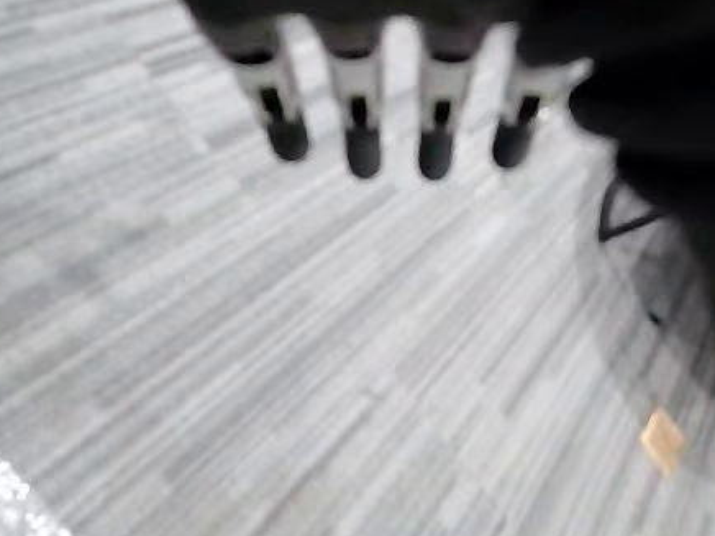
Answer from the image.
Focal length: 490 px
[INFO] point (658, 407) depth value: 0.95 m
[INFO] closer to viewer point (15, 263) vs point (564, 230): Point (15, 263)
[INFO] Euclidean point (707, 513)–point (0, 46): 1.36 m
[INFO] depth to point (186, 33): 0.71 m
[INFO] camera range to point (445, 54): 0.12 m
